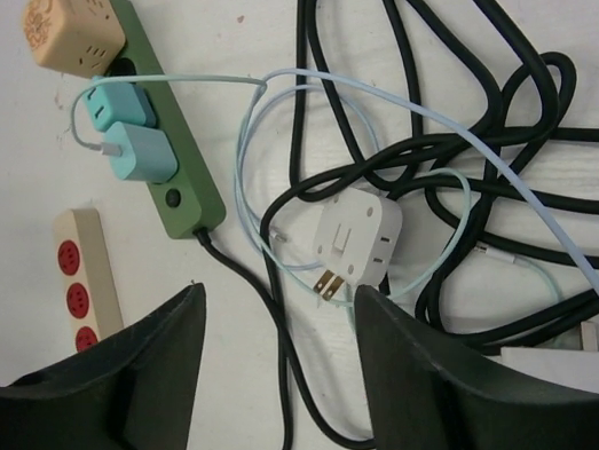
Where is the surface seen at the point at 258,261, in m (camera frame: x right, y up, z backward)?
(-0.033, -0.029, -0.355)

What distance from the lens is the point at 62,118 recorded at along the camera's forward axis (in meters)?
0.495

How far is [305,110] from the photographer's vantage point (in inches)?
13.03

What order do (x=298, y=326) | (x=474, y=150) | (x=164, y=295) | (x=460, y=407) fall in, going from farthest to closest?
(x=164, y=295), (x=298, y=326), (x=474, y=150), (x=460, y=407)

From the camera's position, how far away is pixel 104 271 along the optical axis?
0.448 meters

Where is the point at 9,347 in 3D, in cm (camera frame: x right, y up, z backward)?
(-38.7, -16.3, -57.7)

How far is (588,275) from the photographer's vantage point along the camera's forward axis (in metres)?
0.223

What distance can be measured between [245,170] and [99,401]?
0.305m

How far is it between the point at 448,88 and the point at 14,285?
56.5 centimetres

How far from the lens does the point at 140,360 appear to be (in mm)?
84

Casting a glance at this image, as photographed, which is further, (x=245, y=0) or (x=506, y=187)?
(x=245, y=0)

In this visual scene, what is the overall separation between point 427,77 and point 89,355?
0.260 metres

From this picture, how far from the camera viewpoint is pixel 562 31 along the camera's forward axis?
9.67 inches

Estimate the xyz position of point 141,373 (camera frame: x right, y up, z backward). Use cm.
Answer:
(-3.0, -2.8, -8.3)

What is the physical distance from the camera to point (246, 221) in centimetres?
35.9

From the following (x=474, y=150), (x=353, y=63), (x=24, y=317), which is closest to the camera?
(x=474, y=150)

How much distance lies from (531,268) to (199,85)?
29.0 cm

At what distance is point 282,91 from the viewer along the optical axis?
13.34 inches

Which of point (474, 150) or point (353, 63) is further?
point (353, 63)

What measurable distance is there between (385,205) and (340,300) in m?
0.090

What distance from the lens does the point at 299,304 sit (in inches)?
13.26

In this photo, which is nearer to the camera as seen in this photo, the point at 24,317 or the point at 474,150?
the point at 474,150

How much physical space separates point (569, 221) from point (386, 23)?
166 mm
